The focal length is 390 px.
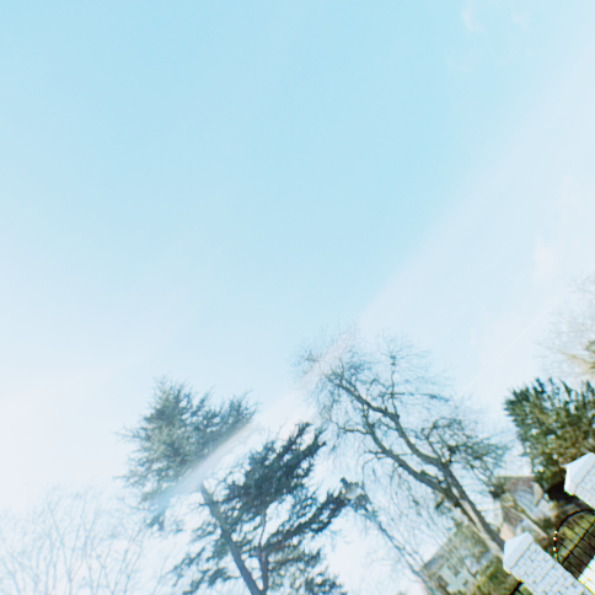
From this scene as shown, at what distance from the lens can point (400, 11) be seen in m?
58.4

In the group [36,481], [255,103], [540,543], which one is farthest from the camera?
[255,103]

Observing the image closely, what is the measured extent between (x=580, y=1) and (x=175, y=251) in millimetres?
68501

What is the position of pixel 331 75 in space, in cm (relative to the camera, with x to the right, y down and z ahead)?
(557, -3626, 6383)

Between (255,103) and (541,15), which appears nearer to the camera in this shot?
(541,15)

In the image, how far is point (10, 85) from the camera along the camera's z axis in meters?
56.9

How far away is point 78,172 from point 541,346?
77.1 m

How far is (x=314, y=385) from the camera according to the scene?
68180 mm

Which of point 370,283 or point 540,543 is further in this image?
point 370,283

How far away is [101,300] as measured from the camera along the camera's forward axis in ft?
216

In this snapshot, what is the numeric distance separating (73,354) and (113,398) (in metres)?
9.48

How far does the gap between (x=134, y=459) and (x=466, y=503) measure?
50.6 m

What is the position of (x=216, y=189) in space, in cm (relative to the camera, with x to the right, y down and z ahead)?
(-1412, -1896, 6926)

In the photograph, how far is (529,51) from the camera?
55.2 m

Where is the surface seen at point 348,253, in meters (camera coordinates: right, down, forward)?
(9.15, -7.80, 69.94)

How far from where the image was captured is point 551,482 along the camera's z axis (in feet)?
177

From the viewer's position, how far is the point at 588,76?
5312cm

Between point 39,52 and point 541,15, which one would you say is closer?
point 541,15

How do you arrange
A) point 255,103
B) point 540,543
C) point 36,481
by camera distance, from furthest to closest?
point 255,103, point 36,481, point 540,543

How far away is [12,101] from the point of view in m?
57.5

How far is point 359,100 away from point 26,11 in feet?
162

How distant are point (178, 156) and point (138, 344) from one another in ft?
107

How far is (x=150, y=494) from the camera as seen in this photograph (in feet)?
200
